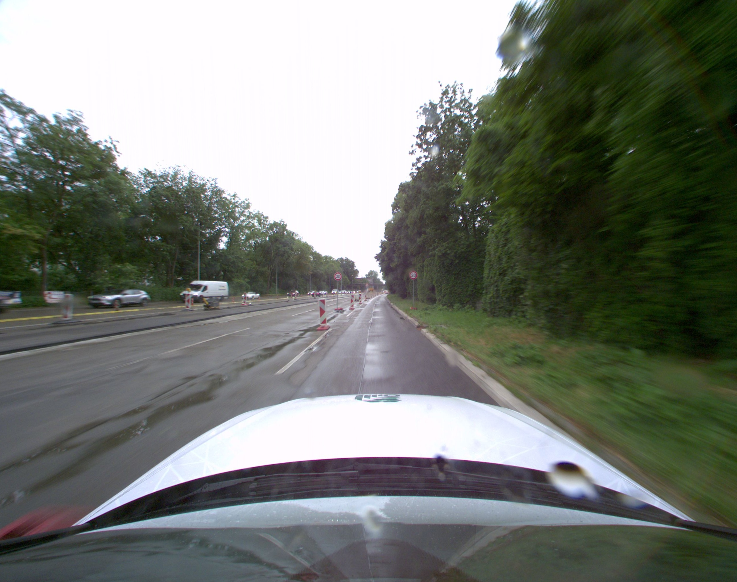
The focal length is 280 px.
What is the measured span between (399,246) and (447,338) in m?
30.4

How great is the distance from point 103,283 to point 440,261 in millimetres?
29220

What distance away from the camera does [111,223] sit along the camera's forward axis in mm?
25322

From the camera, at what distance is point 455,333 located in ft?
28.6

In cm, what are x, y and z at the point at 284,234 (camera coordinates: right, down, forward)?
(-1910, -1152, 5913)

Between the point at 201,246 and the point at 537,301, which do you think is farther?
the point at 201,246

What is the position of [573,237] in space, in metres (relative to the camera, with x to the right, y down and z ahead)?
(4.96, -1.28, 6.86)

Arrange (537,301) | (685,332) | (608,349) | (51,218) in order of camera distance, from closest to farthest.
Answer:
(608,349)
(685,332)
(537,301)
(51,218)

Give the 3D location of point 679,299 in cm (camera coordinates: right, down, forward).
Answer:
(546, 18, 491)

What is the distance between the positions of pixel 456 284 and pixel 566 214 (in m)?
12.4

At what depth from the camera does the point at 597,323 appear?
6.05m

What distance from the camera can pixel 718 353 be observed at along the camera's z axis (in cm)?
433

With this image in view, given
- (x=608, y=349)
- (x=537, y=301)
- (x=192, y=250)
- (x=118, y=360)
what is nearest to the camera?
(x=608, y=349)

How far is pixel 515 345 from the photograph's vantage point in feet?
20.4

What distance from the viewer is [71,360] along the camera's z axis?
6159mm

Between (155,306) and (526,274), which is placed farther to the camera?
(155,306)

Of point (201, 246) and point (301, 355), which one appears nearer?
point (301, 355)

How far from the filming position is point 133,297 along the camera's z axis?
23080 millimetres

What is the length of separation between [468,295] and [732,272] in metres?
15.5

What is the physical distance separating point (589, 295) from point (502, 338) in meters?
2.10

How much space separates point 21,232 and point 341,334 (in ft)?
75.2

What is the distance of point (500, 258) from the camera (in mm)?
11692

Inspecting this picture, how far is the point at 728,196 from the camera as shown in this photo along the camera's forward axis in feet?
11.9
